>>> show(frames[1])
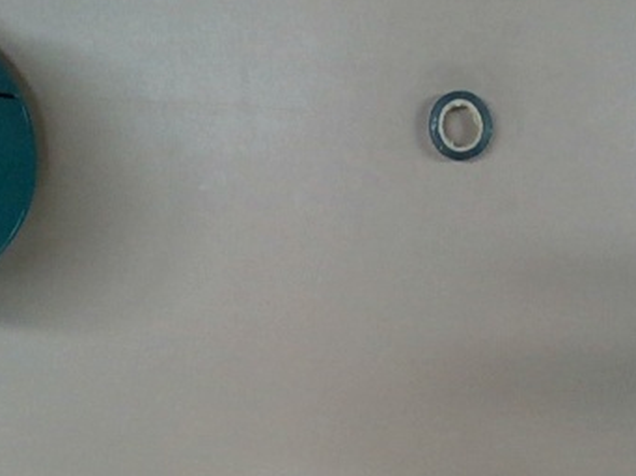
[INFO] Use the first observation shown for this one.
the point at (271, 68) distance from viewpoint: 605 mm
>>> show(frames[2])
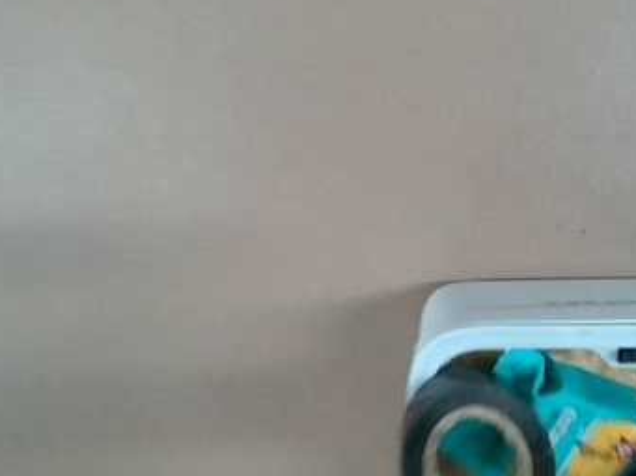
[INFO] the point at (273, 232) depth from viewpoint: 354 mm
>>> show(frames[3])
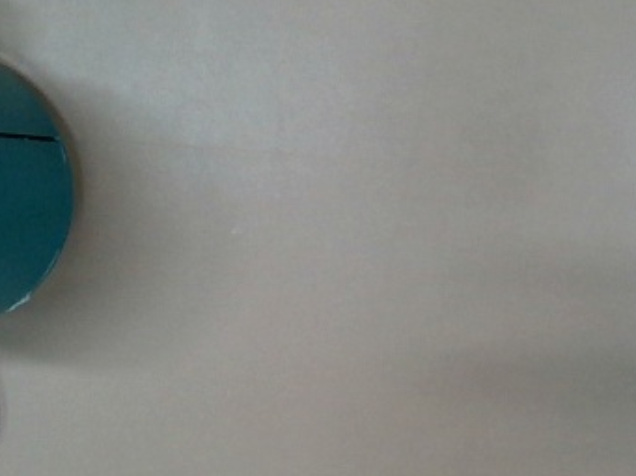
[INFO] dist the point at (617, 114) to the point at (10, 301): 517 mm
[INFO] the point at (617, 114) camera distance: 584 mm
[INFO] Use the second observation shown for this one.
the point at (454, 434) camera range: 227 mm
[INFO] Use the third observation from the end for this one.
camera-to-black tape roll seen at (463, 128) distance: 594 mm
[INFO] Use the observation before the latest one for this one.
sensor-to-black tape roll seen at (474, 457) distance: 225 mm
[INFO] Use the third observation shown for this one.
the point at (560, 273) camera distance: 599 mm
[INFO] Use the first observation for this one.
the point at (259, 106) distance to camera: 609 mm
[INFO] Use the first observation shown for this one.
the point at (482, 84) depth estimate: 589 mm
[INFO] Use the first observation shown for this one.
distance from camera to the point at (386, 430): 627 mm
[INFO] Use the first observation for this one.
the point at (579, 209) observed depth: 590 mm
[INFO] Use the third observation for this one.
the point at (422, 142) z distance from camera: 602 mm
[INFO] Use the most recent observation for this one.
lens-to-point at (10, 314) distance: 653 mm
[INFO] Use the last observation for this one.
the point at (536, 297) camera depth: 603 mm
